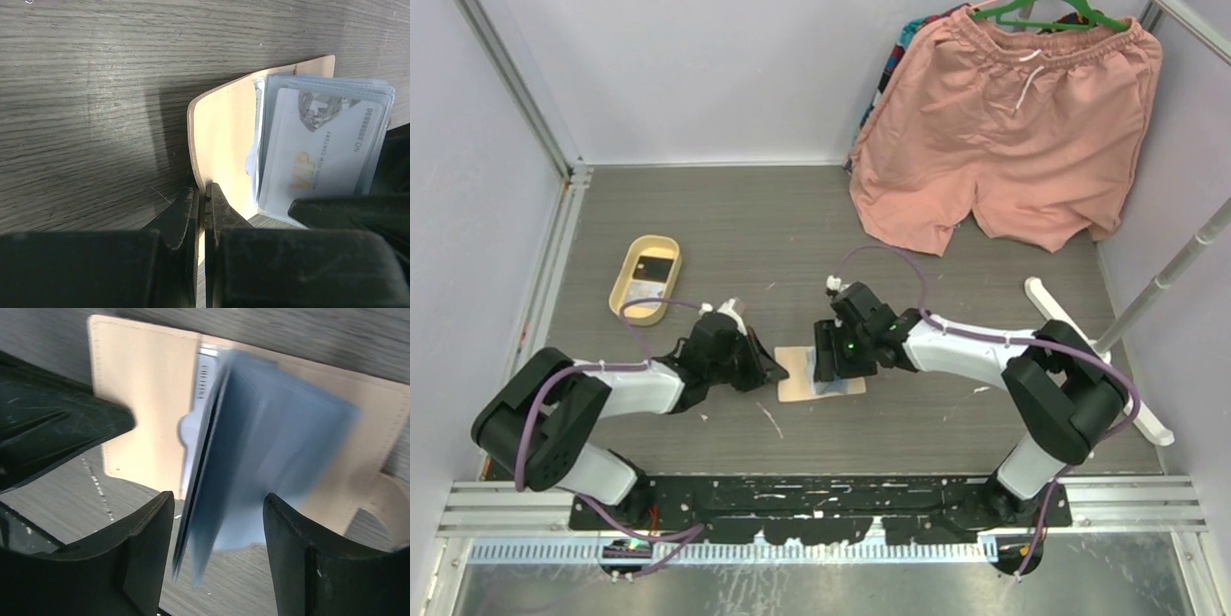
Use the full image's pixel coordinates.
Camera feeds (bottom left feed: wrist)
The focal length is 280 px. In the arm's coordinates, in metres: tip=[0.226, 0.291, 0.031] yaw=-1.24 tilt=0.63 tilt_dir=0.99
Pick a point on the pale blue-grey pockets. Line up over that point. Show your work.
Pale blue-grey pockets: pixel (261, 469)
Going straight down, the gripper lands at: (217, 497)
Offset right in the image ≈ 0.020 m
Offset up in the image ≈ 0.016 m
Image right, in the arm's axes = (cos(yaw), sin(yaw)) = (cos(-1.24), sin(-1.24)) = (0.325, -0.946)
Image up, in the arm's axes = (-sin(yaw), cos(yaw)) = (0.946, 0.325)
Move = offset right × image right + offset up × image up = 0.020 × (0.325, -0.946) + 0.016 × (0.946, 0.325) = (0.022, -0.014) m
Target = tip + move = (0.226, 0.291) + (0.022, -0.014) = (0.248, 0.277) m
Distance to move = √(0.022² + (-0.014)²) = 0.026 m
Lined up before moving (within 0.02 m)? 0.026 ≥ 0.02, so no
